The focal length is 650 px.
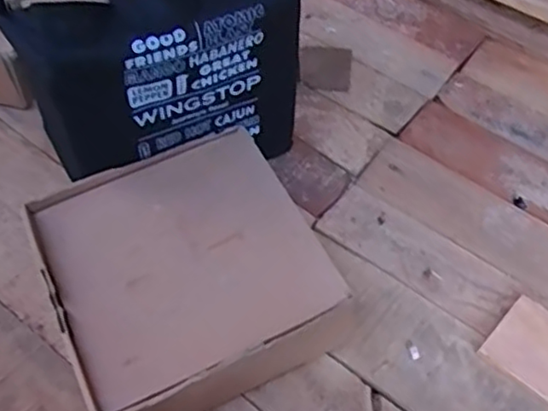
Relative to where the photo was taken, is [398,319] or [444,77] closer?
[398,319]

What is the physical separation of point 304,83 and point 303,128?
0.073 m

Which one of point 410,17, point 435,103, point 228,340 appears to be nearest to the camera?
point 228,340

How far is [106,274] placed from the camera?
66.7 cm

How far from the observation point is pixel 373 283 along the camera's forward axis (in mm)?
760

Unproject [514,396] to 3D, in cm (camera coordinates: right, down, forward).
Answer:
(24.8, 19.7, 67.4)

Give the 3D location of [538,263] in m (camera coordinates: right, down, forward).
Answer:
(0.315, 0.069, 0.776)

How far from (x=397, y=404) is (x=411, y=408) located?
0.046 feet

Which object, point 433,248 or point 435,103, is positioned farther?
point 435,103

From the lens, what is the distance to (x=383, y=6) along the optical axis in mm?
1030

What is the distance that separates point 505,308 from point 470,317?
0.043m

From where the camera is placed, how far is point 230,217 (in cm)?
69.3

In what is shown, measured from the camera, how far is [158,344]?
24.17 inches

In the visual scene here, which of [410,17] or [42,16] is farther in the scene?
[410,17]

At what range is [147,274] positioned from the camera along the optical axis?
66.5 cm

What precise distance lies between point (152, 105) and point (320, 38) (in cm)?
38.2

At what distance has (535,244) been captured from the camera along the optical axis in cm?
79.1

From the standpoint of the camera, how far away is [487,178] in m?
0.847

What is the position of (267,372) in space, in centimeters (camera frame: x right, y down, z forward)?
(-0.7, 16.9, 66.5)

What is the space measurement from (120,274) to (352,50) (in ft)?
1.660

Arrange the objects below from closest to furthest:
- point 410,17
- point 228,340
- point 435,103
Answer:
point 228,340 → point 435,103 → point 410,17

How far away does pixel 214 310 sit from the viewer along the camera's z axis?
0.629 metres

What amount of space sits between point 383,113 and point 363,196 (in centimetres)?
14.7
